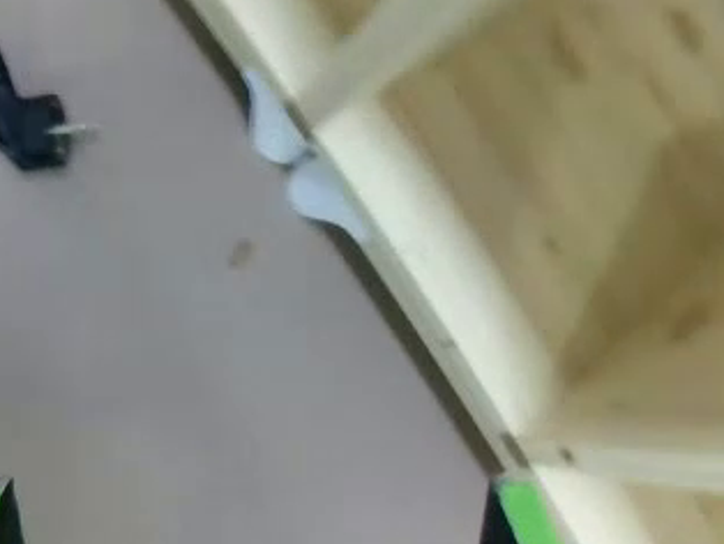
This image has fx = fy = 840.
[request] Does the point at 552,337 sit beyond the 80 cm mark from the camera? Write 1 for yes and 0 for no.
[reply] 0
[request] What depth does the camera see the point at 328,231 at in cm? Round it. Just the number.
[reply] 45
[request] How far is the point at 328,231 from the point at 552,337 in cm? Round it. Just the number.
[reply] 13
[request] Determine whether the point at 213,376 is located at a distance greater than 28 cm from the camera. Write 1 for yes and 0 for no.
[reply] 1
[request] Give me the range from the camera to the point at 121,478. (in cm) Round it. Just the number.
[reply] 39
